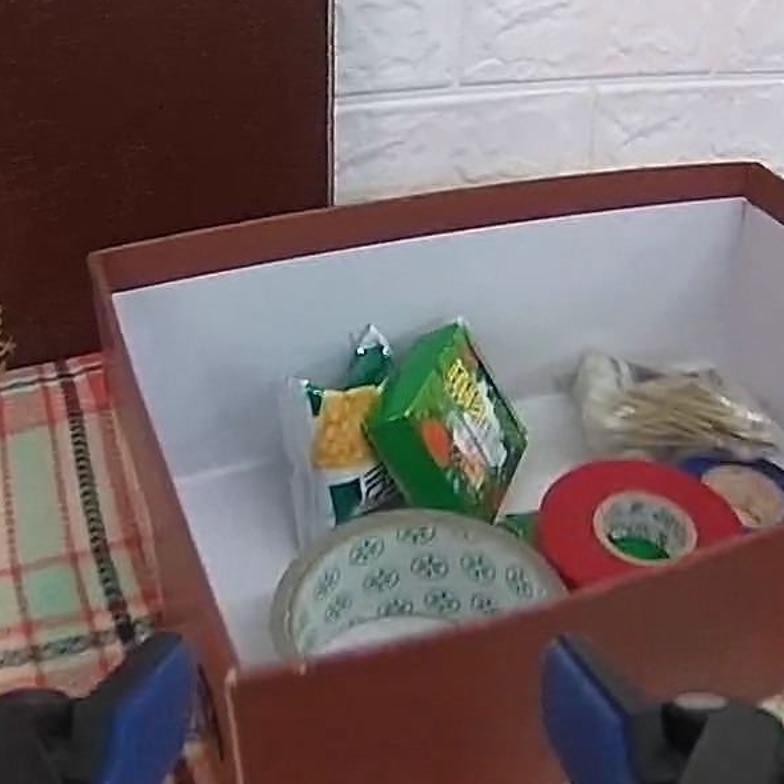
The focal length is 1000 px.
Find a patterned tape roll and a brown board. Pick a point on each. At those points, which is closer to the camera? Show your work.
Patterned tape roll: pixel (418, 586), depth: about 30.5 cm
Brown board: pixel (111, 87), depth: about 39.3 cm
Compare the depths: 30.5 < 39.3
Closer: patterned tape roll
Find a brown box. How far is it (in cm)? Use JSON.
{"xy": [390, 744], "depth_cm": 21.2}
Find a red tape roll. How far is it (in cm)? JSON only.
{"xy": [638, 520], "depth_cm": 31.0}
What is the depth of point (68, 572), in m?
0.331
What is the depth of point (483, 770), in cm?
23.8
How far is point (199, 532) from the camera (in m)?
0.344
